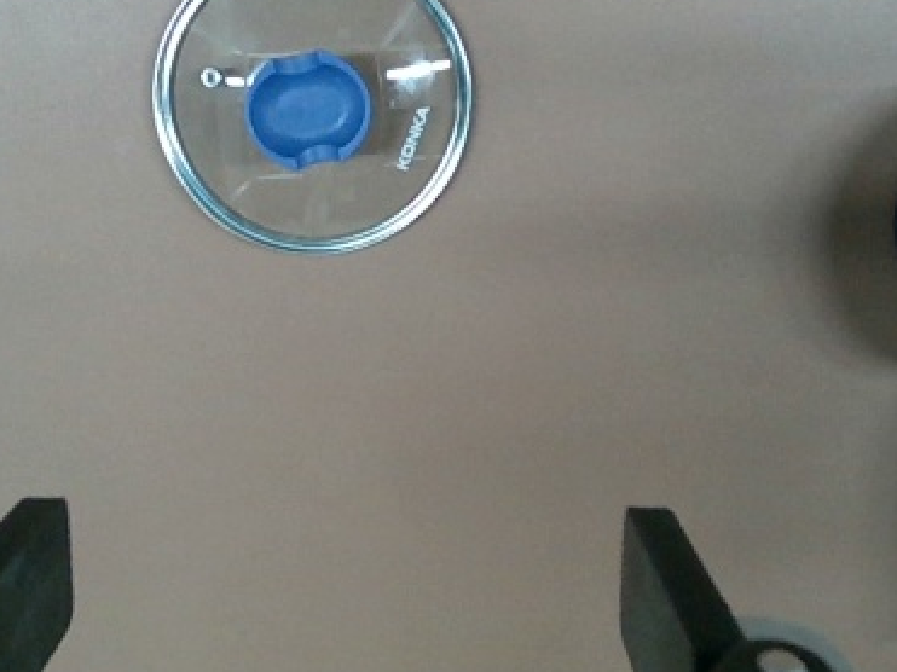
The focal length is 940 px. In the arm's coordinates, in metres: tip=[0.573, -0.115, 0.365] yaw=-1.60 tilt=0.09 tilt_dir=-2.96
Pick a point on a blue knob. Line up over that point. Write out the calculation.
Blue knob: pixel (310, 100)
Going straight down, the gripper lands at: (375, 202)
Offset right in the picture ≈ -0.030 m
Offset up in the picture ≈ 0.062 m
Picture right, in the arm's axes = (cos(yaw), sin(yaw)) = (cos(-1.60), sin(-1.60)) = (-0.029, -1.000)
Picture up, in the arm's axes = (-sin(yaw), cos(yaw)) = (1.000, -0.029)
Move = offset right × picture right + offset up × picture up = -0.030 × (-0.029, -1.000) + 0.062 × (1.000, -0.029) = (0.063, 0.028) m
Target = tip + move = (0.573, -0.115) + (0.063, 0.028) = (0.636, -0.087) m
Distance to move = √(0.063² + 0.028²) = 0.069 m
Lined up before moving (within 0.02 m)? 0.069 ≥ 0.02, so no
